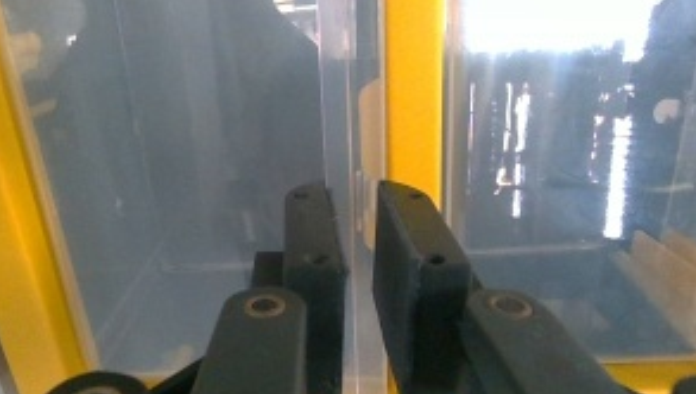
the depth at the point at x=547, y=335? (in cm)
Its depth is about 6.9cm.
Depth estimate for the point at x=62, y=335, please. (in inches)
I'd say 4.3in.
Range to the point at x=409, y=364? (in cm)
Depth: 7.9cm.
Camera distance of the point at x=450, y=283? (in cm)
About 7.4cm.
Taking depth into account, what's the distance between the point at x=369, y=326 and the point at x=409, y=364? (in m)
roughly 0.019m
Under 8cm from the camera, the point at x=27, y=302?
nope
